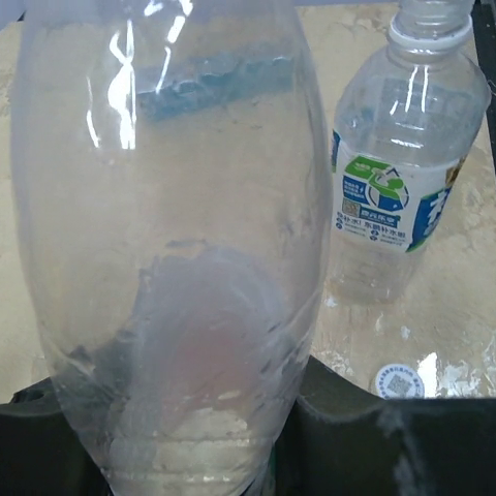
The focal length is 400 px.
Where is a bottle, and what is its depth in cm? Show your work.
Pixel: (410, 111)
Edge pixels: (336, 117), (458, 171)
Span in the image = √((458 - 336)² + (171 - 117)²) = 133 px
Real span ≈ 6.2 cm
Depth = focal length × real span / span in the image = 400 × 6.2 / 133 = 18.6 cm
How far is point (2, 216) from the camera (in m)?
0.407
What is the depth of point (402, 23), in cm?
16.0
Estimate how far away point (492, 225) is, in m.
0.313
